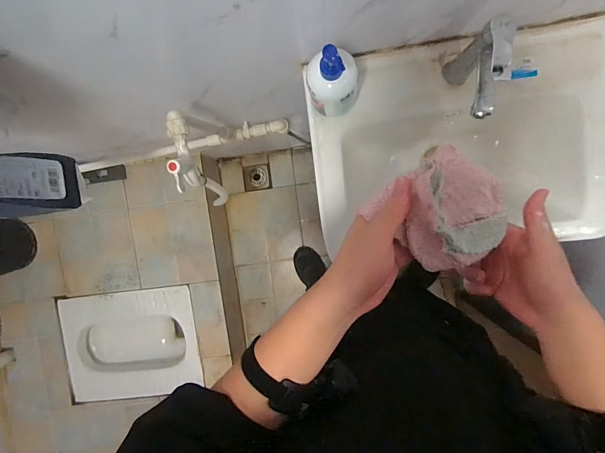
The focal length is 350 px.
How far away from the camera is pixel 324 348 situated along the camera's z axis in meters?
0.340

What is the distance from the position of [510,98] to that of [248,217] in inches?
40.79

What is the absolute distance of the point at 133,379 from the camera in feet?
4.605

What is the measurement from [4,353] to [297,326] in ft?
5.069

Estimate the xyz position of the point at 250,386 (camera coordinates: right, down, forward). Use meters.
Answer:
(-0.052, 0.158, 0.344)

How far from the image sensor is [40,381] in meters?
1.386

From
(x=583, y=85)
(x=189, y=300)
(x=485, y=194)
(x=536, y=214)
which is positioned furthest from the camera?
(x=189, y=300)

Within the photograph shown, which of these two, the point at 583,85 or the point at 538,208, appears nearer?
the point at 538,208

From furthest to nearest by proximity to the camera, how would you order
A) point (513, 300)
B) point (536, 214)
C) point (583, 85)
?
point (583, 85), point (513, 300), point (536, 214)

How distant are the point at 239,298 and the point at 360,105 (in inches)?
41.33

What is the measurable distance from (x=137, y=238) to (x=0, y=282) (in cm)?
51.6

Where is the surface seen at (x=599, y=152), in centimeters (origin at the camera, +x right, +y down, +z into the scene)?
(49.2, -12.3, 57.7)

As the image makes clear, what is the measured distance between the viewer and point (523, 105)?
597mm

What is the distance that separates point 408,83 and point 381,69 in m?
0.060

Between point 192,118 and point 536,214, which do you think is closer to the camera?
point 536,214

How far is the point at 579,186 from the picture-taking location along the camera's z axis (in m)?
0.592

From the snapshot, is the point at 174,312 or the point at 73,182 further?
the point at 174,312

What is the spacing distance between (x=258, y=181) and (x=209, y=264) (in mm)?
389

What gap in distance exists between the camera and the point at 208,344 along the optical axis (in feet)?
4.148

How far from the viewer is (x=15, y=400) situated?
1327 millimetres

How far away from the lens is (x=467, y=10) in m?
0.499

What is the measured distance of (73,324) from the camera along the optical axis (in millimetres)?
1314

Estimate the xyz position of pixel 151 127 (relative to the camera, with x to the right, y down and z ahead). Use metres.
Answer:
(-0.355, -0.231, 0.813)
